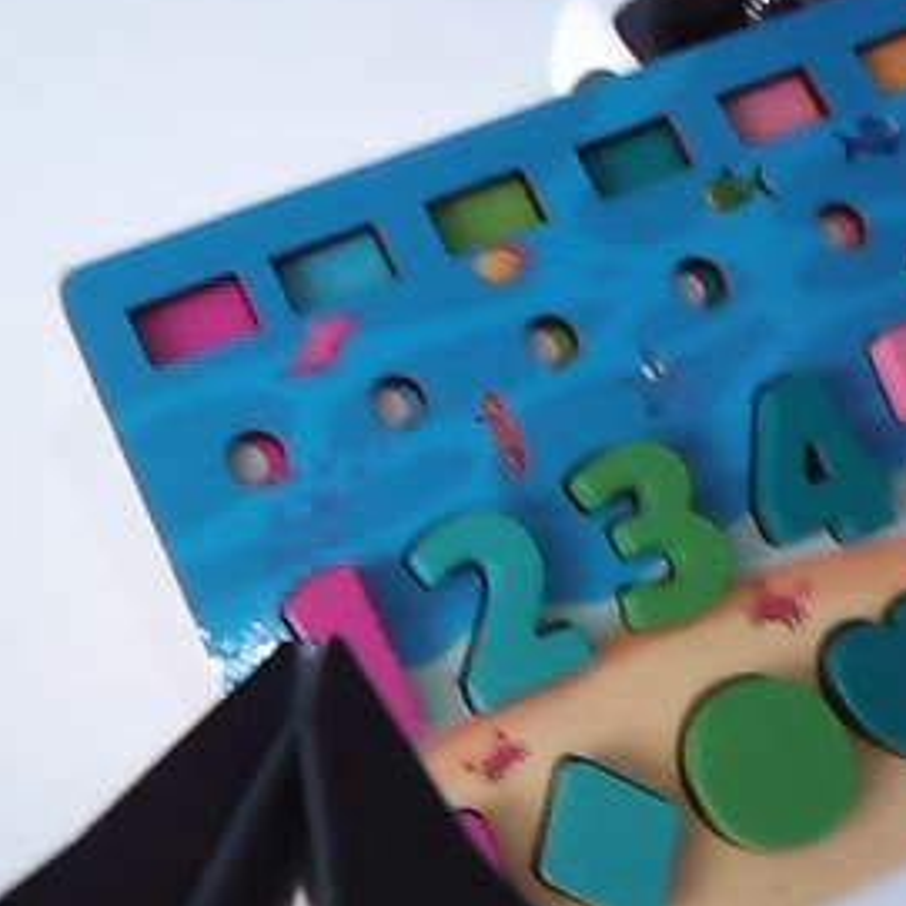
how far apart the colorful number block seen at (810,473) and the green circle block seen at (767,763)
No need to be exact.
3 inches.
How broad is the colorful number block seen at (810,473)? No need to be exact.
1 inch.
